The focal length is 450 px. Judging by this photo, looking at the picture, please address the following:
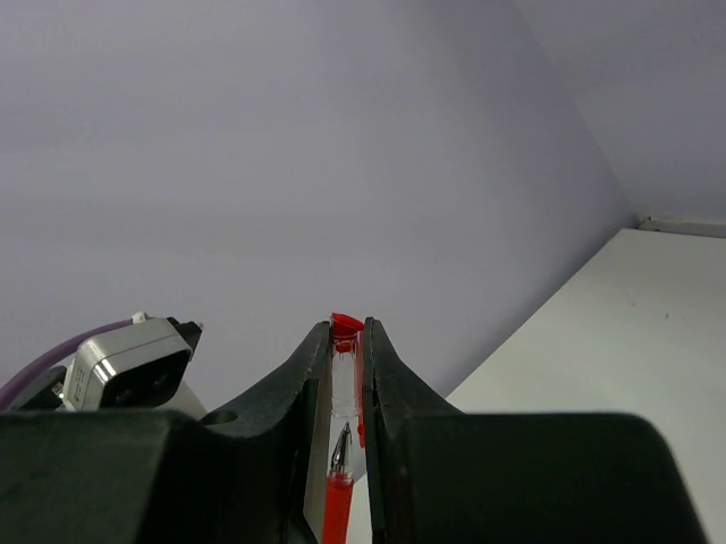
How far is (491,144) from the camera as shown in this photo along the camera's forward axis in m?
0.640

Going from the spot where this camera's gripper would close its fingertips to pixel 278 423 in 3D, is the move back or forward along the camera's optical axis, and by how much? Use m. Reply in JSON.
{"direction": "back", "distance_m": 0.080}

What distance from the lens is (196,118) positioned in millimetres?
543

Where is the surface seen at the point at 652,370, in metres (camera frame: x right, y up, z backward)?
(0.311, -0.103, -0.480)

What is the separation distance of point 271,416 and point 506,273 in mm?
653

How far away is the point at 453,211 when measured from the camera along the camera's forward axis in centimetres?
64.5

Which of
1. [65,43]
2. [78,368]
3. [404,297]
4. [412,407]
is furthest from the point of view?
[404,297]

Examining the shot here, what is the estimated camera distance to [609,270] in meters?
0.655

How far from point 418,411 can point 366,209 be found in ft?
1.806

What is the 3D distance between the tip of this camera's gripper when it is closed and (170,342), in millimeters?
100

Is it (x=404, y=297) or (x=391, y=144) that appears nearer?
(x=391, y=144)

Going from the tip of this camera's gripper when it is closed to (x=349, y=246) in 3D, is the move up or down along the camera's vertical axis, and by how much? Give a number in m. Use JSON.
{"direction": "up", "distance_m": 0.059}

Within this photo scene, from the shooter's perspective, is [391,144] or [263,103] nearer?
[263,103]

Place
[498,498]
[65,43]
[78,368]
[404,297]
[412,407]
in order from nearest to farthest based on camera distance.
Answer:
1. [498,498]
2. [412,407]
3. [78,368]
4. [65,43]
5. [404,297]

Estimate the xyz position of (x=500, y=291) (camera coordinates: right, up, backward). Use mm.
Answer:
(208, -26, -688)

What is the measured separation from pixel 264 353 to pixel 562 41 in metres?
0.584

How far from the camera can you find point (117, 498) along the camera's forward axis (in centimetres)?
3.0

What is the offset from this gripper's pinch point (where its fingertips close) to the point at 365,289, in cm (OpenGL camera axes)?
(0.6, -0.1, -48.8)

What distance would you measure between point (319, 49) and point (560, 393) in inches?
20.47

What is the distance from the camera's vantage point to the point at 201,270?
0.579 metres

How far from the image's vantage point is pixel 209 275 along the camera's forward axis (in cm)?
58.3

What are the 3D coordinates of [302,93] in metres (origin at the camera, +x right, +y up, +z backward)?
(-0.080, 0.231, -0.568)

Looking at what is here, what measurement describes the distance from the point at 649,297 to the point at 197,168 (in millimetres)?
590

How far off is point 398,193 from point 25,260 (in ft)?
1.537

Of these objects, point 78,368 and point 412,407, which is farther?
point 78,368

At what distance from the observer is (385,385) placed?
0.091 metres

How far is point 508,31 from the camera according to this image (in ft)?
2.012
